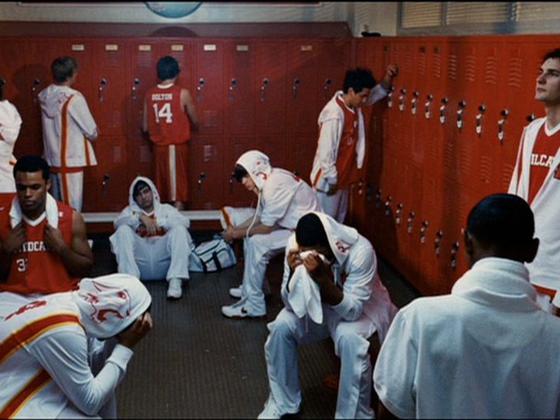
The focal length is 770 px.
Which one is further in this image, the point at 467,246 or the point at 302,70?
the point at 302,70

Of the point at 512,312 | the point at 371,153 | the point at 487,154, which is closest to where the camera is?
the point at 512,312

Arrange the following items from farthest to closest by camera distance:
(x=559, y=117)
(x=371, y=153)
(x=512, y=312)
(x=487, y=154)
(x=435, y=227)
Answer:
(x=371, y=153), (x=435, y=227), (x=487, y=154), (x=559, y=117), (x=512, y=312)

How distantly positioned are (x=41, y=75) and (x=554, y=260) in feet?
15.0

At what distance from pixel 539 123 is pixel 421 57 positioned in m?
1.83

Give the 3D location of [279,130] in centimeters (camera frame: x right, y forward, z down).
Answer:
(-1, 626, -65)

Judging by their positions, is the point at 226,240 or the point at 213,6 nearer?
the point at 226,240

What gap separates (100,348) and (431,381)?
111cm

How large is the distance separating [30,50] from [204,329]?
3242 millimetres

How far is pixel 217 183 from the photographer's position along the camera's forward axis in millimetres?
6159

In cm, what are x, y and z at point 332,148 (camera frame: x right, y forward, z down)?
(32, 474, -37)

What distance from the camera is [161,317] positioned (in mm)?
3996

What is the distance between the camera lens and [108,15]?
21.1 ft

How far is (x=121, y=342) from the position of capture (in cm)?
214

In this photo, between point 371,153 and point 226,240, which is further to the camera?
point 371,153

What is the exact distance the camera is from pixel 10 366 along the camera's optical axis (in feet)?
6.86

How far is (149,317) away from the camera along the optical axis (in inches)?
85.6

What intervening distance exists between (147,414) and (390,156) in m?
3.29

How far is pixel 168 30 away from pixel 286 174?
2.61 meters

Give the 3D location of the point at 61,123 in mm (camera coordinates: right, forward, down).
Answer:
(-1506, 5265, -596)

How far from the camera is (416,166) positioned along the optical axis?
471 centimetres

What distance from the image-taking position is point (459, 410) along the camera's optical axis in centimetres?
169

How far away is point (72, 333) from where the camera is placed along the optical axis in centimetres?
203
